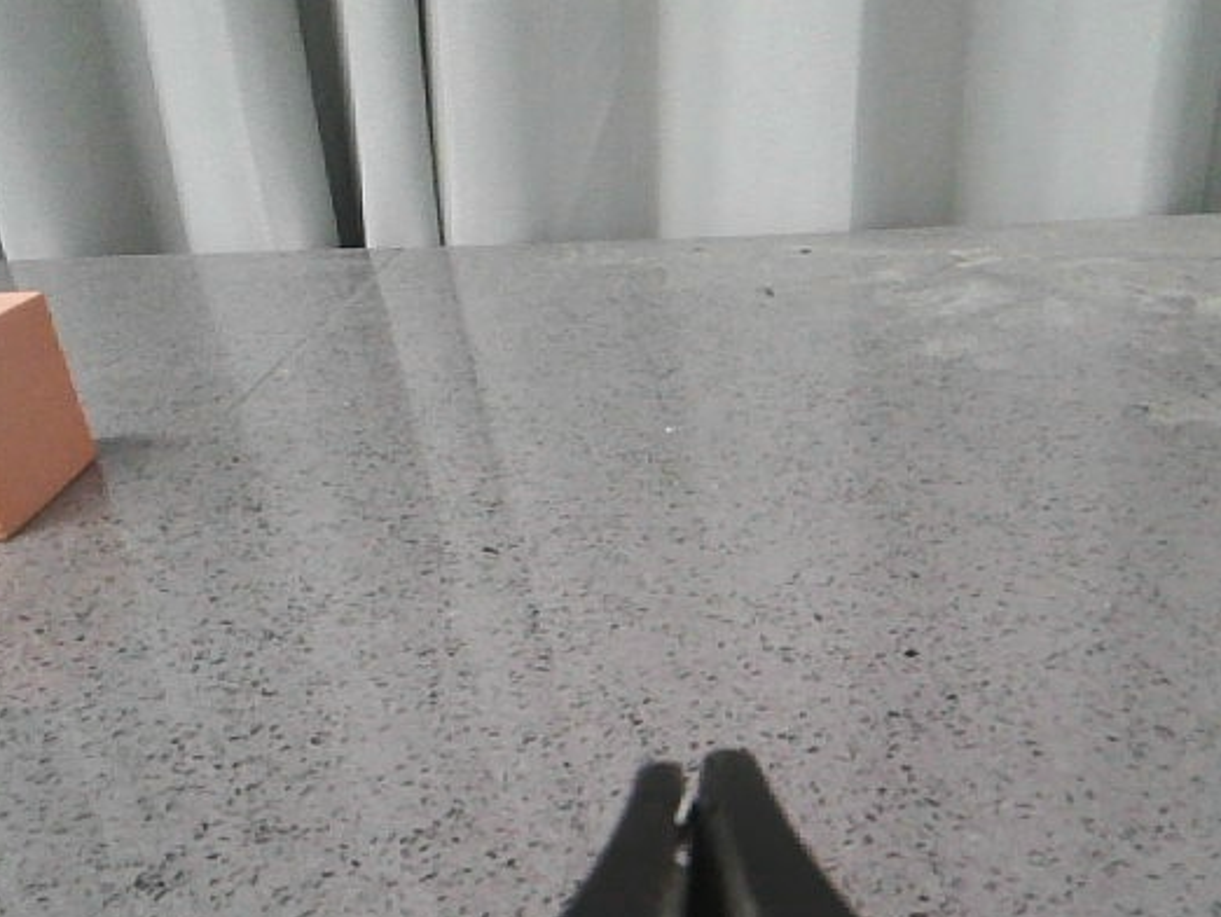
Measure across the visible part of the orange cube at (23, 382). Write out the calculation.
Real size ≈ 7.3 cm
Edges: (23, 293), (23, 525)
Apparent size = 525 - 293 = 232 px
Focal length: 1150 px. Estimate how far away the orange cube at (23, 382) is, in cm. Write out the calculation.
Depth = focal length × real size / apparent size = 1150 × 7.3 / 232 = 36.2 cm
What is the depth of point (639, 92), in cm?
62.8
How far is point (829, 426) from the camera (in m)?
0.40
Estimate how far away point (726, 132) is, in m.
0.63
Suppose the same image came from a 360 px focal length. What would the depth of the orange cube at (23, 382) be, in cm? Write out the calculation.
Depth = focal length × real size / apparent size = 360 × 7.3 / 232 = 11.3 cm
